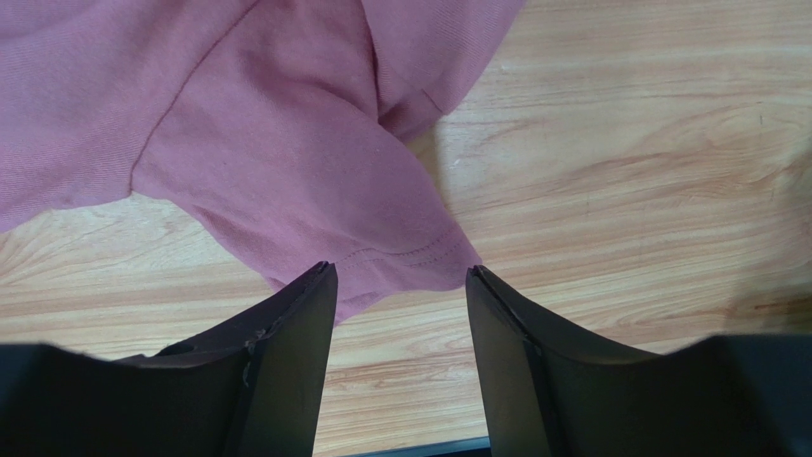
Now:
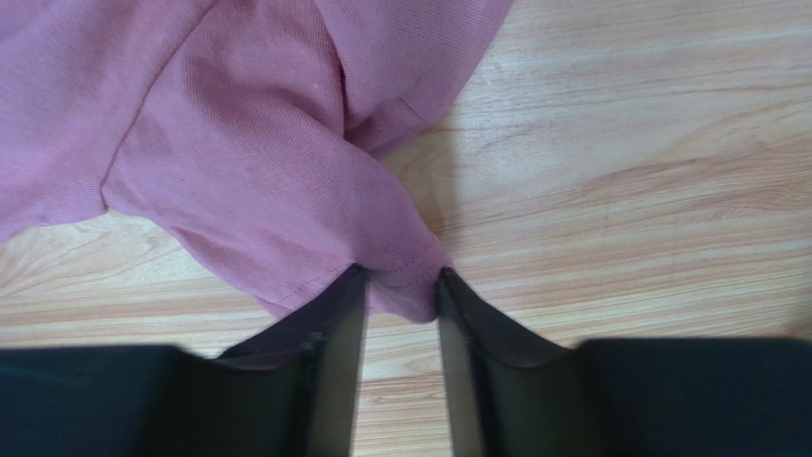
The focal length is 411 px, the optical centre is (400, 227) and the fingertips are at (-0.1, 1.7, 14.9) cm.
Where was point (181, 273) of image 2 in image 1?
[195, 259]
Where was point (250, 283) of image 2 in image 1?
[271, 266]
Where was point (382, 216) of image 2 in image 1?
[413, 200]
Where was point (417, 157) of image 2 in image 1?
[428, 147]
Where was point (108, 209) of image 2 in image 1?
[131, 193]
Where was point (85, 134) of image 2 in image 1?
[119, 118]
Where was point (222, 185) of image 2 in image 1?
[265, 168]
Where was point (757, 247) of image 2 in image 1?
[707, 231]
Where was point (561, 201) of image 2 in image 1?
[550, 189]
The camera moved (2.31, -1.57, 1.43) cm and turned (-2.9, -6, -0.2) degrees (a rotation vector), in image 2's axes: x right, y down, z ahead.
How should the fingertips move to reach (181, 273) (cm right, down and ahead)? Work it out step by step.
In image 1: (195, 259)
Lens distortion: small
Corrected for the turn = (195, 259) rotated by (2.9, 6, 0.2) degrees = (247, 237)
Disparity in x = 247 - 181 = 66 px
Pixels from centre = 247 - 400 = -153 px
Depth = (focal length * move right - pixels from centre * move ahead) / disparity = (411 * 2.31 - (-153) * 1.43) / 66 = (949.41 - (-218.79)) / 66 = 1168.2 / 66 = 17.7 cm
Right of the camera ~ -9.6 cm
Down from the camera ~ 2.0 cm
Offset = (right, down, depth) - fingertips = (-9.6, 2.0, 17.7) - (-0.1, 1.7, 14.9) = (-9.5, 0.3, 2.8) cm
Between the fingers? no
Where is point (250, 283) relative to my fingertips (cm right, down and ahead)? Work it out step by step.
In image 1: (271, 266)
Lens distortion: small
Corrected for the turn = (271, 266) rotated by (2.9, 6, 0.2) degrees = (317, 244)
Disparity in x = 317 - 250 = 67 px
Pixels from centre = 317 - 400 = -83 px
Depth = (focal length * move right - pixels from centre * move ahead) / disparity = (411 * 2.31 - (-83) * 1.43) / 67 = (949.41 - (-118.69)) / 67 = 1068.1 / 67 = 15.9 cm
Right of the camera = (x - centre x) * depth / focal length = (250 - 400) * 15.9 / 411 = -5.8 cm
Down from the camera = (y - centre y) * depth / focal length = (283 - 227) * 15.9 / 411 = 2.2 cm
Offset = (right, down, depth) - fingertips = (-5.8, 2.2, 15.9) - (-0.1, 1.7, 14.9) = (-5.7, 0.5, 1.0) cm
Between the fingers? no
